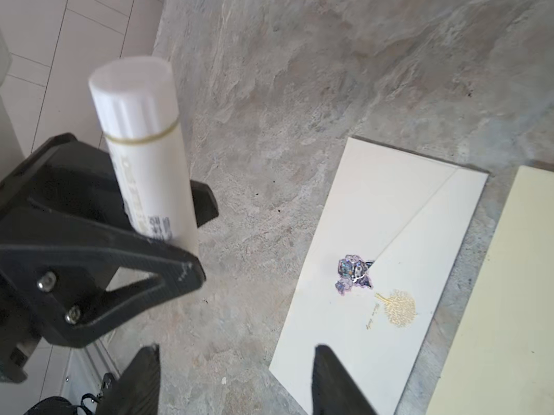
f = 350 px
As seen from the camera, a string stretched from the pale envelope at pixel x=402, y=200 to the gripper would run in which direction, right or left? left
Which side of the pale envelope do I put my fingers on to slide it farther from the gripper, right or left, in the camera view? left
